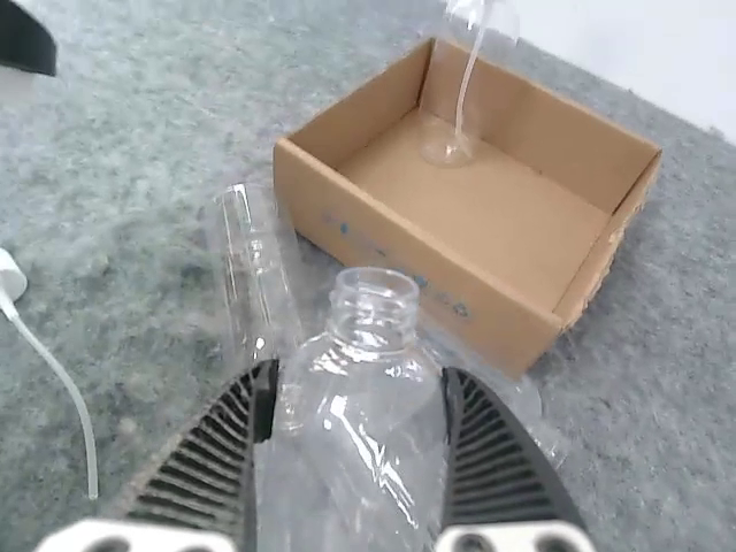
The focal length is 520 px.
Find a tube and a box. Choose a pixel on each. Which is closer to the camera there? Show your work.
Tube: pixel (62, 376), depth ≈ 24.2 cm
Box: pixel (397, 247), depth ≈ 28.3 cm
Depths: 24.2 < 28.3
Closer: tube
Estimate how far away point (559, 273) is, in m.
0.358
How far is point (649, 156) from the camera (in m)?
0.351
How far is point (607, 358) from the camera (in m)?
0.323
